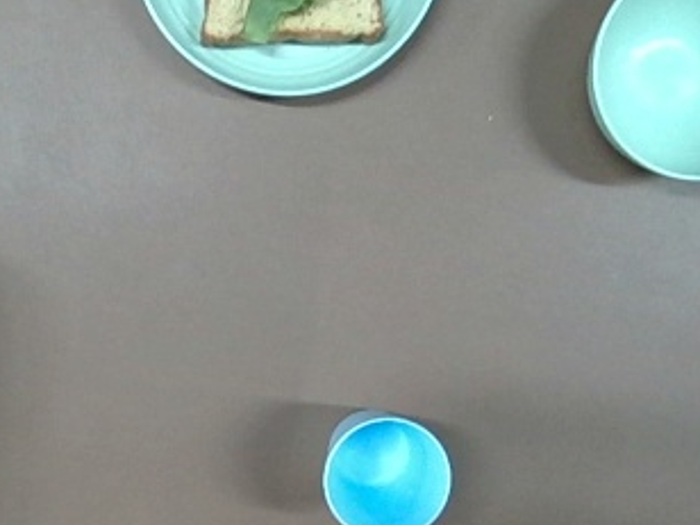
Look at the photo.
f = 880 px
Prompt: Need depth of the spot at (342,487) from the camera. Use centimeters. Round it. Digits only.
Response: 59

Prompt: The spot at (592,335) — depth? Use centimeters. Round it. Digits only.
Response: 63

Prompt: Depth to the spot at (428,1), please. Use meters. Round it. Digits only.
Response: 0.59

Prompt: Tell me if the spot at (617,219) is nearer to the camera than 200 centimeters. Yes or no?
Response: yes

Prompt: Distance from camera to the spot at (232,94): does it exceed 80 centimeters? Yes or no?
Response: no

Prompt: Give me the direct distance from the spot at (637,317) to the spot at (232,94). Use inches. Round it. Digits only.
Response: 12

